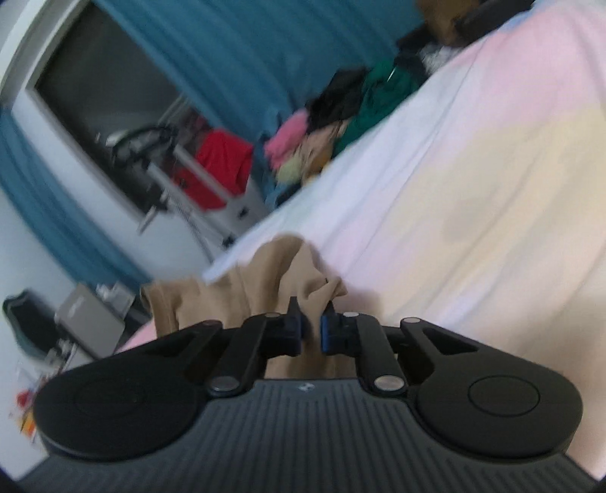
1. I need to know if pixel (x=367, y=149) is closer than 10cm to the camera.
No.
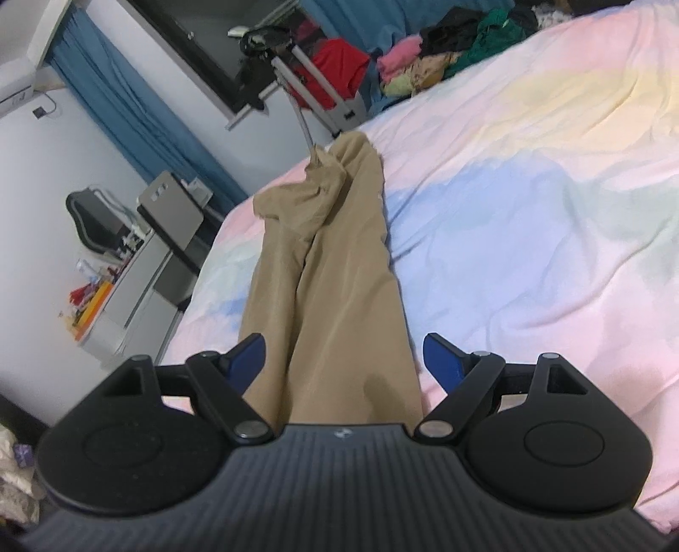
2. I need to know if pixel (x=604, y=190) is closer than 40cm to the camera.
Yes.
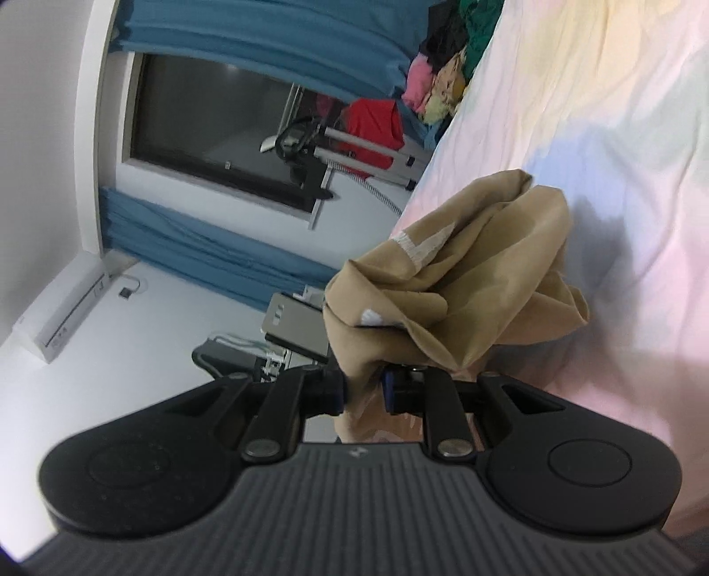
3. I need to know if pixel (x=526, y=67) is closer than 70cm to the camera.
Yes.
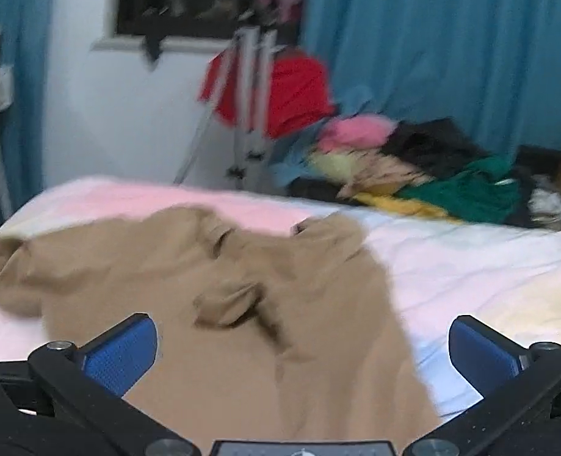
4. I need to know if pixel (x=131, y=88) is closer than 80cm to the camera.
No.
